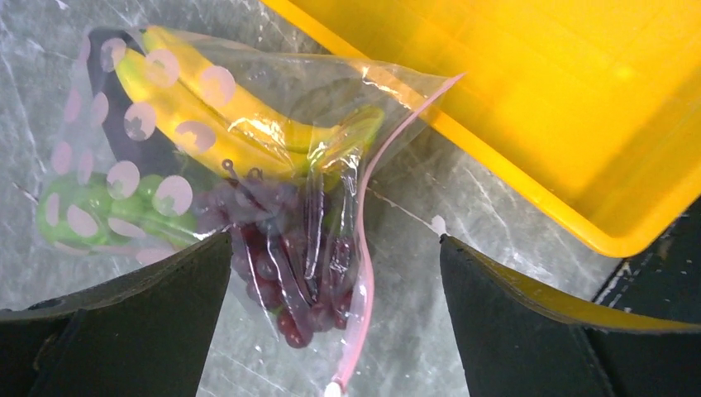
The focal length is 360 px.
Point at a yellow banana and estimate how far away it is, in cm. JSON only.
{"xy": [193, 126], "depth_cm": 22.8}
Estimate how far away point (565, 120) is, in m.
0.271
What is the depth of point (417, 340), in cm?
30.9
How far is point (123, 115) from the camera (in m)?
0.235
